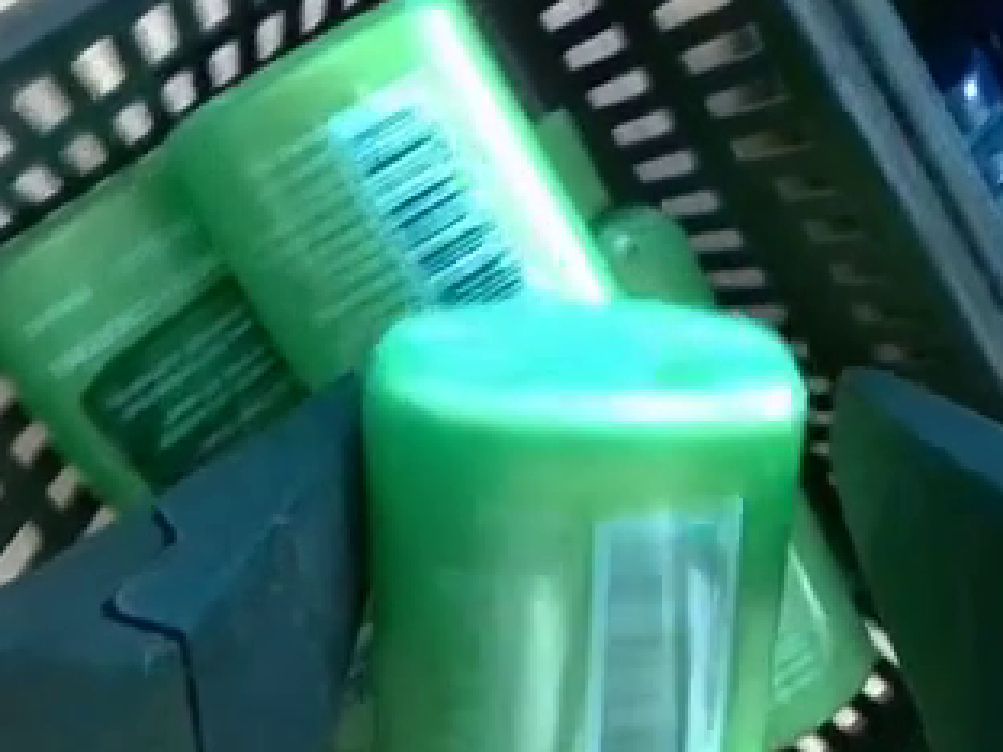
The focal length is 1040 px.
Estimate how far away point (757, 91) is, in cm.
13.2
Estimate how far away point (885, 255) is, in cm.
13.2
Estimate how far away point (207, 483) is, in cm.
7.5
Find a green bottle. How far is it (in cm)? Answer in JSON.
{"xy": [583, 425], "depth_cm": 7.9}
